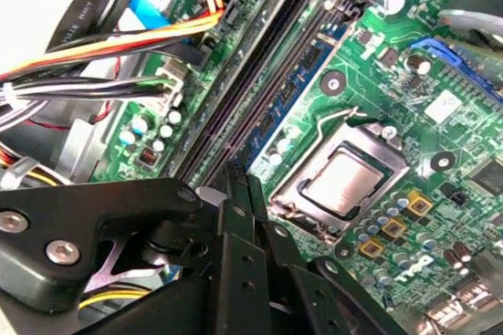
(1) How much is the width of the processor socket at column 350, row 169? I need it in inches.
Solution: Roughly 2.6 in.
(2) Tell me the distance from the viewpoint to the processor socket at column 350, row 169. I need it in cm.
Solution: Somewhere near 18.8 cm.
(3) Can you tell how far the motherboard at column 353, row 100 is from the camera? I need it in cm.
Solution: 17.4 cm, roughly.
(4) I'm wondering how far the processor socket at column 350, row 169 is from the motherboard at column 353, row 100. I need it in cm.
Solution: They're about 3.5 cm apart.
